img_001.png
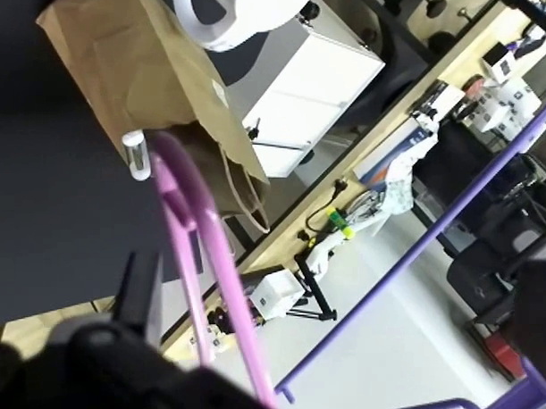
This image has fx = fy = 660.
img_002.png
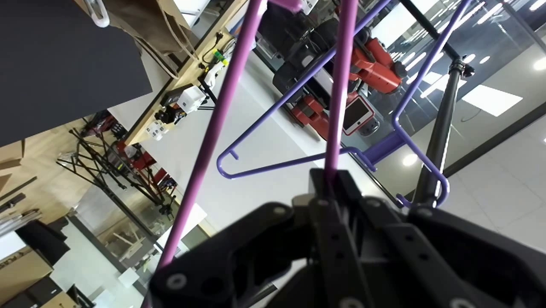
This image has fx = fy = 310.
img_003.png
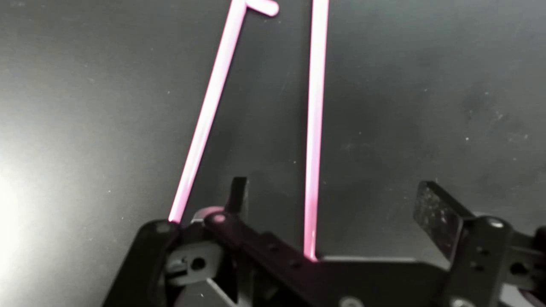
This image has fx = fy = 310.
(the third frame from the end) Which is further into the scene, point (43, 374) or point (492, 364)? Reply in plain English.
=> My answer is point (492, 364).
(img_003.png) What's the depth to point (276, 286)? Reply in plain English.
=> Point (276, 286) sits about 0.08 metres away.
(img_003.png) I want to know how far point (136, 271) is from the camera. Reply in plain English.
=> Around 0.09 metres.
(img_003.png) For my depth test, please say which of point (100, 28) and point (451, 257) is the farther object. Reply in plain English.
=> Point (100, 28) is more distant.
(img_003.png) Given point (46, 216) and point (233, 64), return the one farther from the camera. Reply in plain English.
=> It's point (46, 216).
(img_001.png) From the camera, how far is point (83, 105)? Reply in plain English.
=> Depth: 0.99 metres.
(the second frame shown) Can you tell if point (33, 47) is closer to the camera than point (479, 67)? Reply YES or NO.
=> YES.
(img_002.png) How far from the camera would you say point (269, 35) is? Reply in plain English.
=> 2.00 metres, roughly.
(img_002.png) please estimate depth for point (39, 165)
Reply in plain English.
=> Depth: 3.02 metres.
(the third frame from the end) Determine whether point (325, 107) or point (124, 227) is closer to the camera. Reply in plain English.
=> The closer one is point (124, 227).
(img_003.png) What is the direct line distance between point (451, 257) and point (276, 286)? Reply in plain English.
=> About 0.09 metres apart.
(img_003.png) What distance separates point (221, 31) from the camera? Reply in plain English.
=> I'd estimate 0.16 metres.
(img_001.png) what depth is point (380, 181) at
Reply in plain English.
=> Around 2.08 metres.
